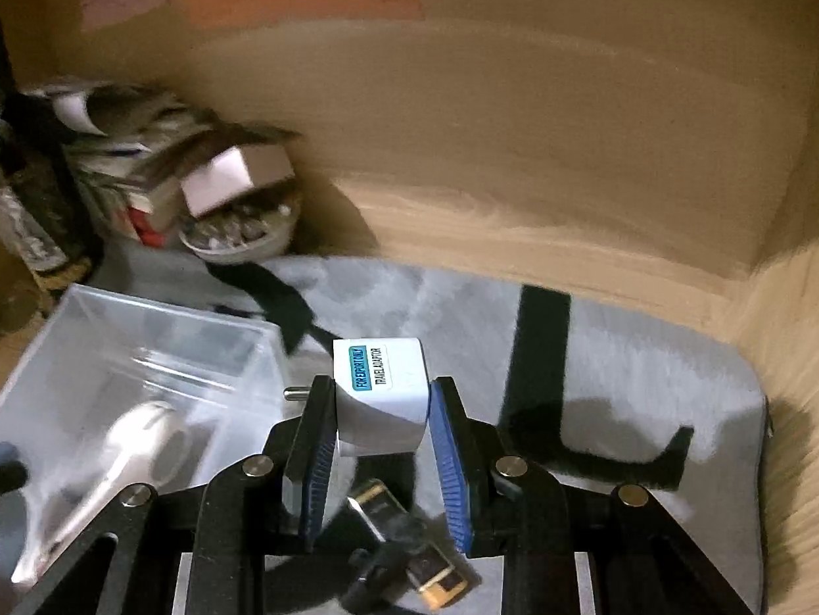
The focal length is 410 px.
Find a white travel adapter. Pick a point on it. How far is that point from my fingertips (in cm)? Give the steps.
Where the fingertips would meet: pixel (384, 404), depth ≈ 12.9 cm
White travel adapter: pixel (381, 376), depth ≈ 12.2 cm
Forward = object depth - fingertip depth = 12.2 - 12.9 = -0.7 cm
Right of the fingertips ≈ -0.1 cm
Down from the fingertips ≈ -1.1 cm
Distance = √(forward² + right² + down²) = √((-0.7)² + (-0.1)² + (-1.1)²) = 1.3 cm
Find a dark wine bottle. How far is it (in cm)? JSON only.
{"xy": [60, 245], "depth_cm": 25.9}
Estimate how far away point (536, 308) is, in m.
0.299
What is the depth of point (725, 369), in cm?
22.2
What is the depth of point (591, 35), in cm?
21.0
